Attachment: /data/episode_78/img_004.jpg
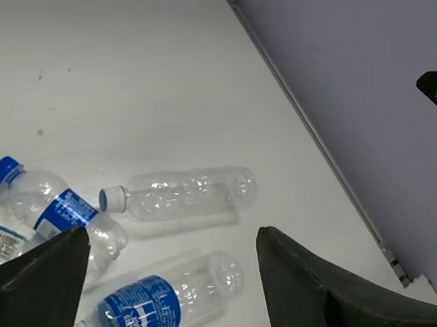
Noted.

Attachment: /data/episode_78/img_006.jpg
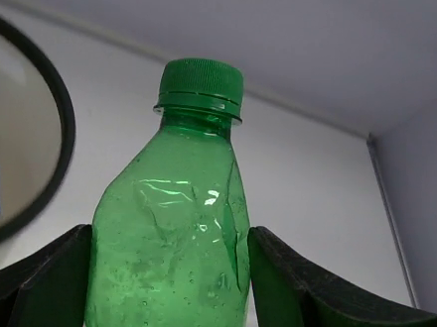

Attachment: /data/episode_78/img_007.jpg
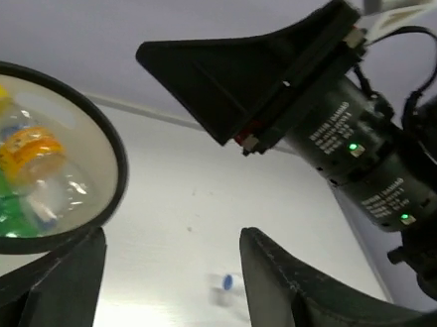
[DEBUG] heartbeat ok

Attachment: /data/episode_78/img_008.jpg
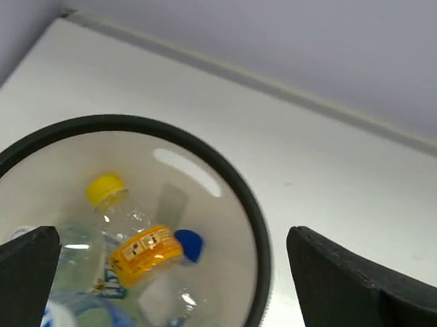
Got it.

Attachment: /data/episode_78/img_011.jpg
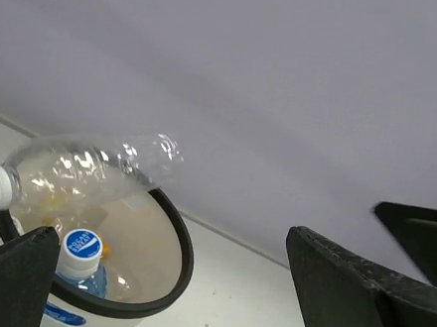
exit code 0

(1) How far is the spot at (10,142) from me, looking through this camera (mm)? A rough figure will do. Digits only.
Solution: 678
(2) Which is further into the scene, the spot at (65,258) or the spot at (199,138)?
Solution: spot at (199,138)
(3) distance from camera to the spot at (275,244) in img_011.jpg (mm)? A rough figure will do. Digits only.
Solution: 1042
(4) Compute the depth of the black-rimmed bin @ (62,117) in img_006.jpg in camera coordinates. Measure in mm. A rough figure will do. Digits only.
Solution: 261
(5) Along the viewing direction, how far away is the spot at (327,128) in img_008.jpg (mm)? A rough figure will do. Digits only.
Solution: 647
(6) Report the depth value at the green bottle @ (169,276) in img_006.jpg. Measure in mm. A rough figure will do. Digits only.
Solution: 112
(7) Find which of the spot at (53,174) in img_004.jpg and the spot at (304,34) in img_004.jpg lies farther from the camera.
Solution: spot at (304,34) in img_004.jpg
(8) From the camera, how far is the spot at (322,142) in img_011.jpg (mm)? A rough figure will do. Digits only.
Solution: 881
